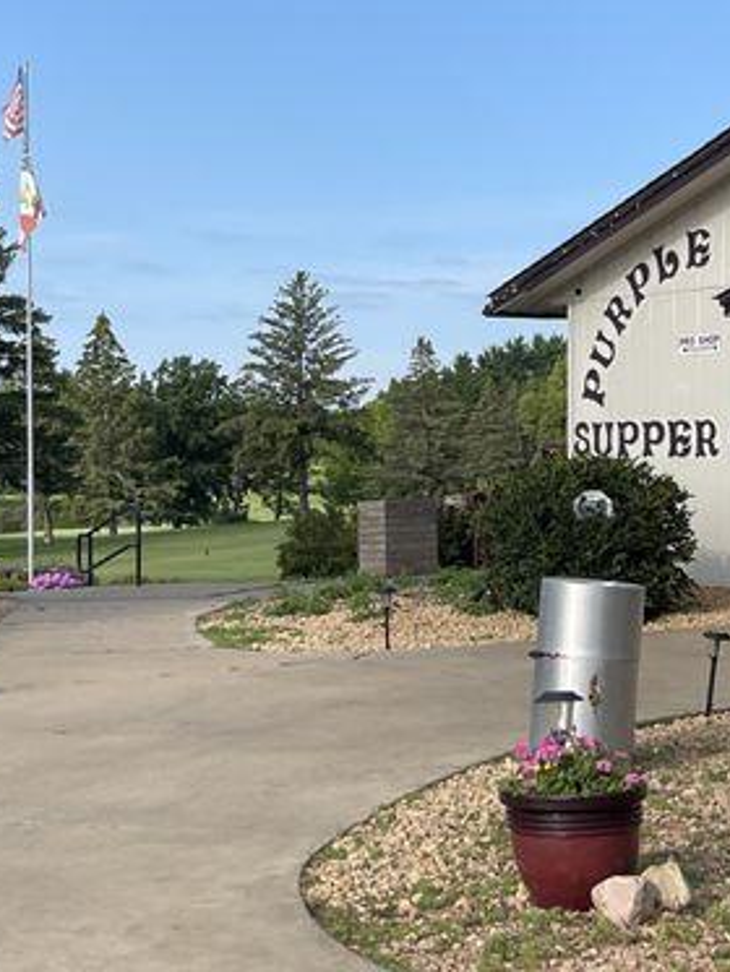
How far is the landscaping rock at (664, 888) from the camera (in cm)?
546.5
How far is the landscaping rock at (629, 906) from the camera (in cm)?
534.8
